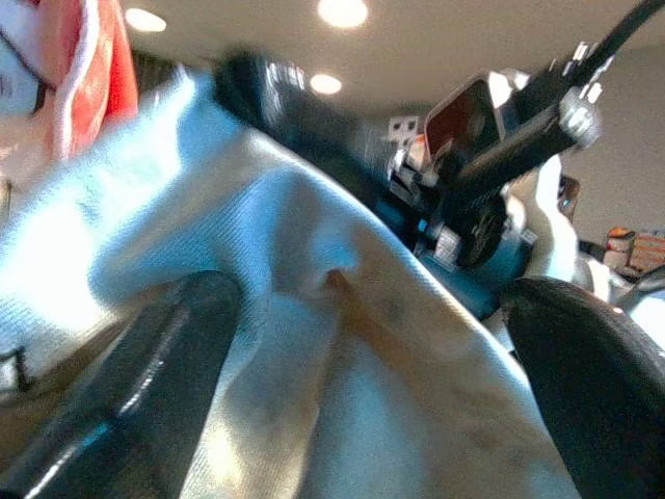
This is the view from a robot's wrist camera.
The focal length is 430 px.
Operator: Quick one: depth of the point at (337, 255), in mm? No need to be exact. Say it as you would aloud.
Robot: One hundred nine millimetres
Operator: I wonder if the point at (134, 352) is further away from the camera than the point at (213, 149). Answer yes or no.
Robot: No
Operator: Quick one: depth of the point at (439, 373), in mm? No need to be exact. Say it as you would aloud.
Robot: One hundred thirteen millimetres
Operator: What is the distance between the camera and the point at (320, 345), in mm? No need to be exact. Say it as you would aloud.
Robot: One hundred sixteen millimetres
